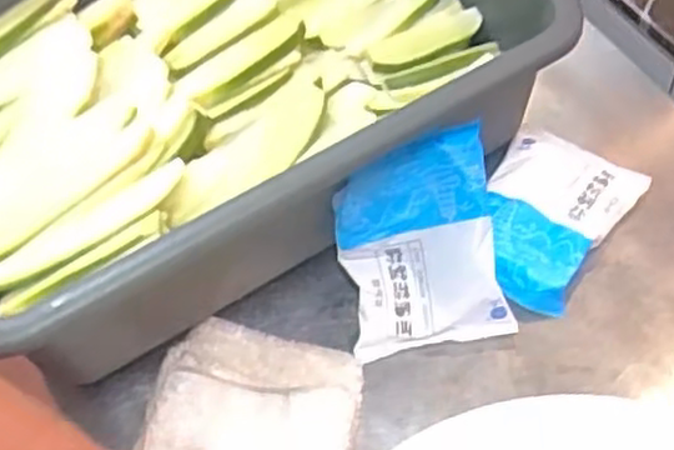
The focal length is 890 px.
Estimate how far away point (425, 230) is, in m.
0.666
